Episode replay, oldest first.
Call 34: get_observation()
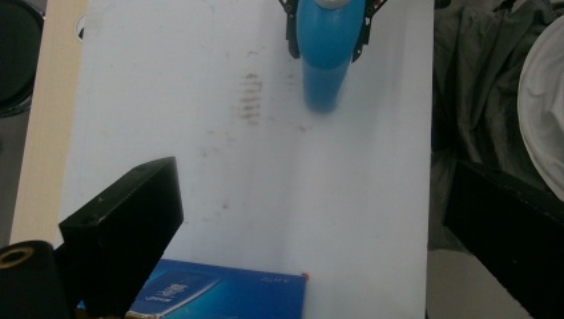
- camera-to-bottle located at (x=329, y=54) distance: 23.1 centimeters
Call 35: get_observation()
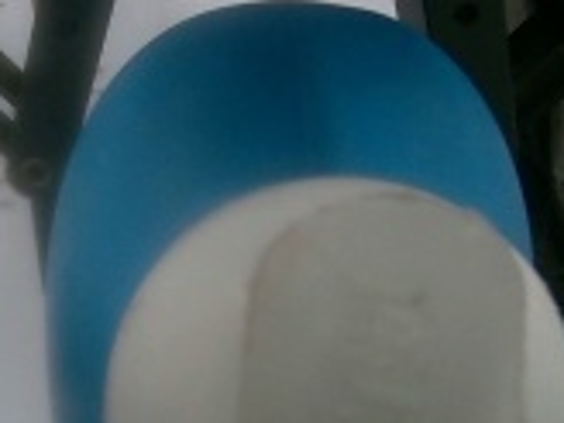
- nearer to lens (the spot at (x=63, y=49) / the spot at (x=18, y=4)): the spot at (x=63, y=49)
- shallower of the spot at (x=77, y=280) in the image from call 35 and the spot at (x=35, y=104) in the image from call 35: the spot at (x=77, y=280) in the image from call 35
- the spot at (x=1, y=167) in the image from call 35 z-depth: 35.3 centimeters
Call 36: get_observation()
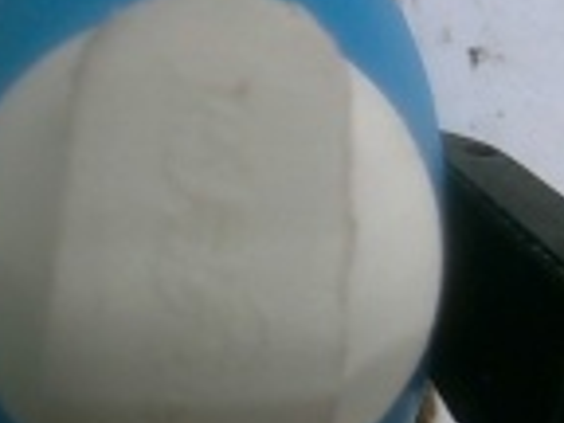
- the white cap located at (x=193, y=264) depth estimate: 7.2 centimeters
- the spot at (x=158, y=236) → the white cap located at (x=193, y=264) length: 0.4 centimeters
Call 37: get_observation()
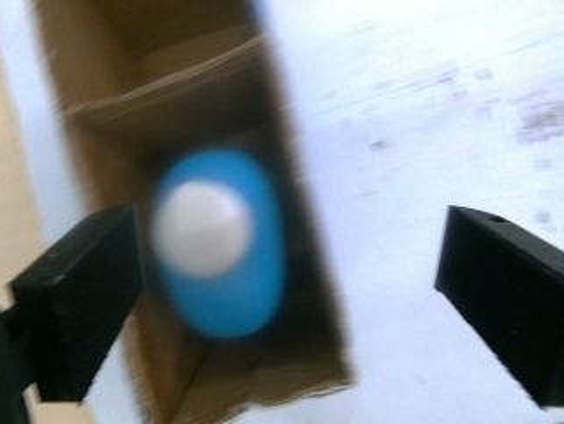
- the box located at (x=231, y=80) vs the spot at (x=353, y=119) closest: the box located at (x=231, y=80)
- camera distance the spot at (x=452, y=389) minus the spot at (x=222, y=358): 8.2 centimeters
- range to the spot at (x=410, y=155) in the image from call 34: 36.5 centimeters
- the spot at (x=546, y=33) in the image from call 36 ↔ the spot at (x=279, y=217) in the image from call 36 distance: 31.0 centimeters
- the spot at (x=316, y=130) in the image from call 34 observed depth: 38.1 centimeters
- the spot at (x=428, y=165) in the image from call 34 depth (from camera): 36.2 centimeters
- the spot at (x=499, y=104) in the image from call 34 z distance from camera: 44.7 centimeters
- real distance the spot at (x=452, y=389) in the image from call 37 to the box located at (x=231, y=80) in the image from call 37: 30.0 centimeters
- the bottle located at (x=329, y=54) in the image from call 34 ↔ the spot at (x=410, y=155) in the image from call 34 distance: 19.9 centimeters
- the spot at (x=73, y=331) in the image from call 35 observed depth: 6.4 centimeters
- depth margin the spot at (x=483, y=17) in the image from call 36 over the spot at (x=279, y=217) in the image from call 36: 28.1 centimeters
